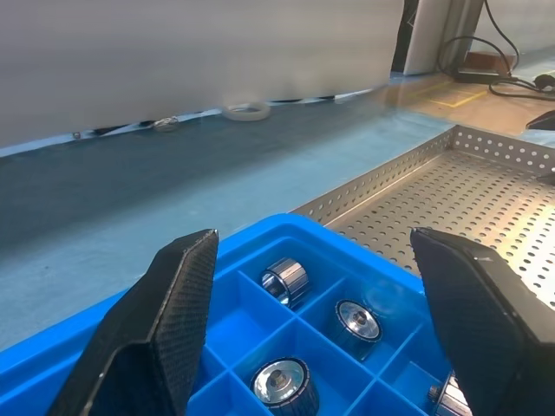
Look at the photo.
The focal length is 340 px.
**Okay, how far behind the spot at pixel <293, 380> does the spot at pixel <125, 139> sit (centimeters)? Round it. Just the number.**
34

**How much farther away does the spot at pixel <274, 94> sit than the spot at pixel <492, 302> (centimeters)? Round it. Just the number.**
61

**What's the depth of the spot at pixel <56, 159> in this frame (centimeters)? Round it. Just the number.**
46

**How far is the spot at pixel <227, 333> from where the picture was taken (centimeters)? Round it. Just the number.**
23

**Report the depth value at the spot at pixel <284, 347>. Report lengths in centimeters. Round it. Just the number.**
20

